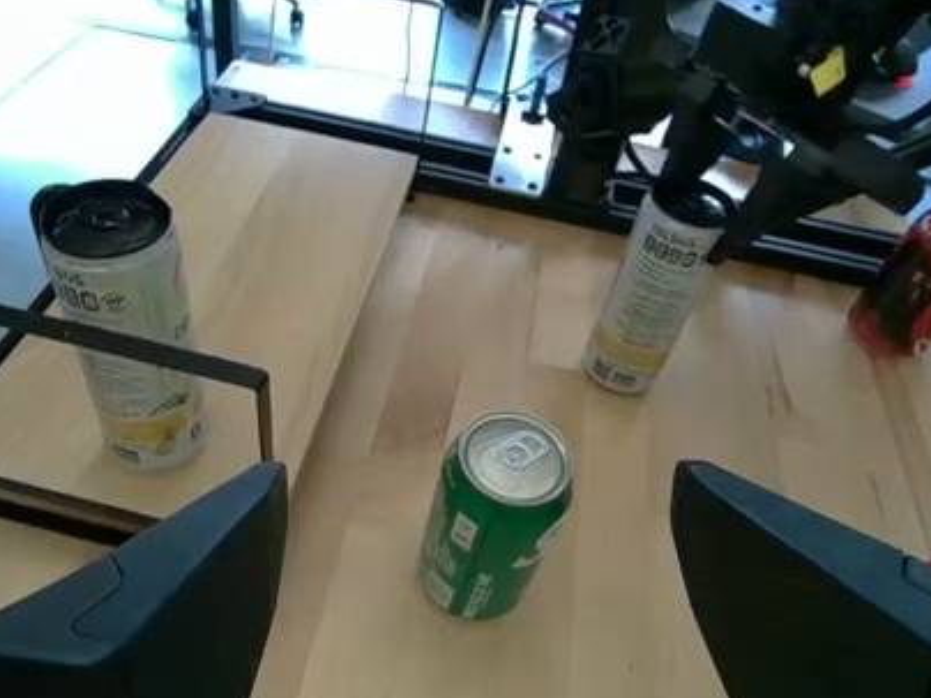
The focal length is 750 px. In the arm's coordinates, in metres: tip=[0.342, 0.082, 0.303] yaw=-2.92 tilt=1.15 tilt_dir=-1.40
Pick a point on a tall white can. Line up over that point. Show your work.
Tall white can: pixel (651, 286)
Spot straight below the gripper: below the image
Offset right in the image: about 0.172 m
Offset up in the image: about 0.316 m
Image right, in the arm's axes = (cos(yaw), sin(yaw)) = (cos(-2.92), sin(-2.92)) = (-0.976, -0.220)
Image up, in the arm's axes = (-sin(yaw), cos(yaw)) = (0.220, -0.976)
Move = offset right * image right + offset up * image up = 0.172 * (-0.976, -0.220) + 0.316 * (0.220, -0.976) = (-0.098, -0.346) m
Goal = tip + move = (0.342, 0.082) + (-0.098, -0.346) = (0.244, -0.264) m
Distance to move = sqrt((-0.098)^2 + (-0.346)^2) = 0.360 m
Lined up to begin with (within 0.02 m)? 0.360 >= 0.02, so no
